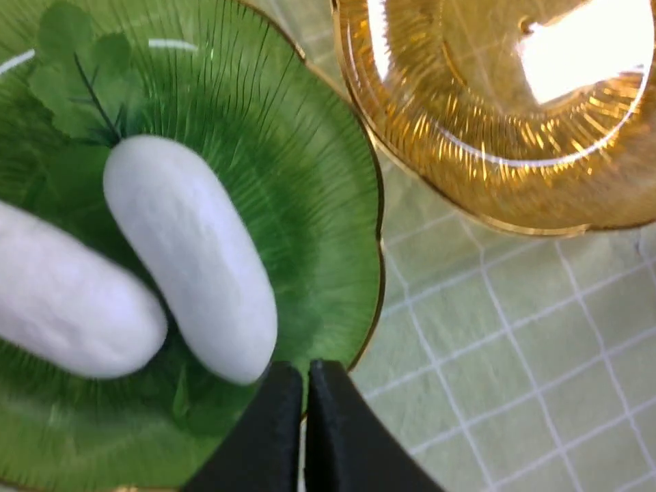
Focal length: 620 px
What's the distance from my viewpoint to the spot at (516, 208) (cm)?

33.0 centimeters.

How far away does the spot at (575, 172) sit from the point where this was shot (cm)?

35.8 centimeters.

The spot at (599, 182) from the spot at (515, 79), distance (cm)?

7.4 centimeters.

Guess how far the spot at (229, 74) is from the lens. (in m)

0.296 meters.

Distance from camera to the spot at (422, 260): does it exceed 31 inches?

No.

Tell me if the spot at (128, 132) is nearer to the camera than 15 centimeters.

No.

